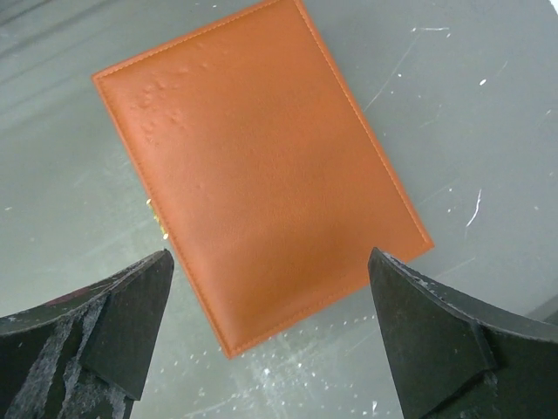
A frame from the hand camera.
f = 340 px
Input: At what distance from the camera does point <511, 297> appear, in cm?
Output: 34.0 cm
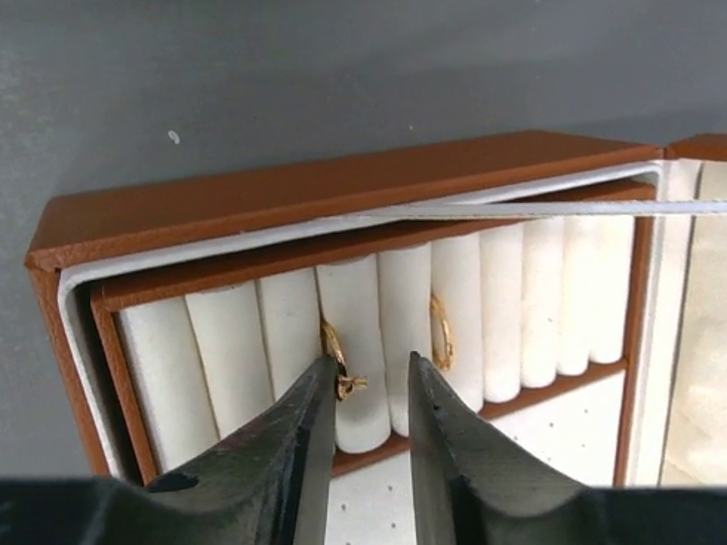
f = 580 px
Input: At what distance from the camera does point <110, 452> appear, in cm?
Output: 12.7 cm
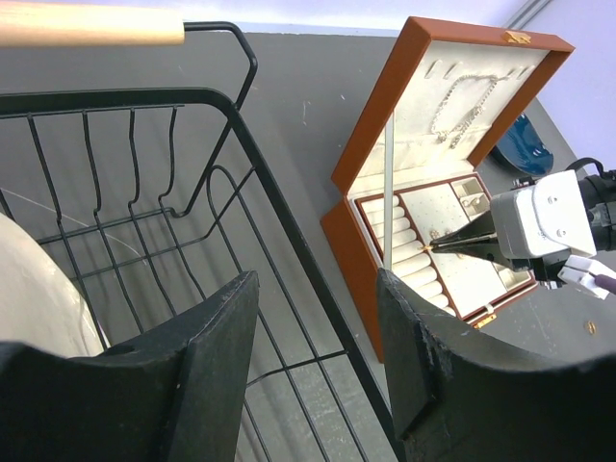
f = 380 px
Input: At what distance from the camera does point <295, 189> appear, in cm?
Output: 44.0 cm
